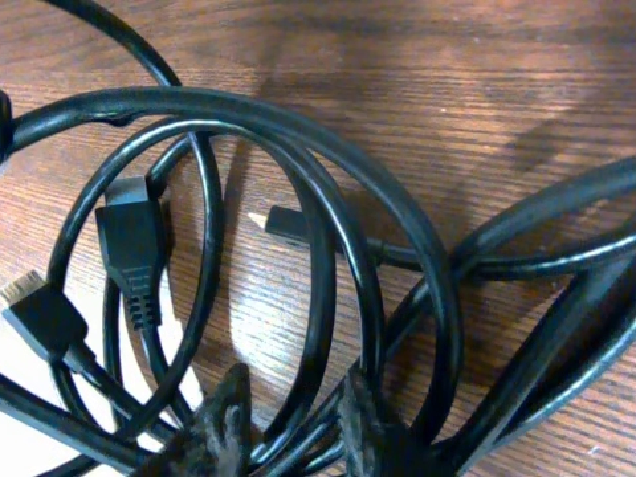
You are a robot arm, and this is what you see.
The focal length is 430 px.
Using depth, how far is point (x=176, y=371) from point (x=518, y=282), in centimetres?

10.0 centimetres

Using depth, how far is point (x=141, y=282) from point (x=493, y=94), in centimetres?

11.6 centimetres

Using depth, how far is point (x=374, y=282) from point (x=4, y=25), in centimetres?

23.8 centimetres

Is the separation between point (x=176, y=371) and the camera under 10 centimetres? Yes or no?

no

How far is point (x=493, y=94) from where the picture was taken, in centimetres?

10.3 centimetres

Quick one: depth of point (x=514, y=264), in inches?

3.7 inches

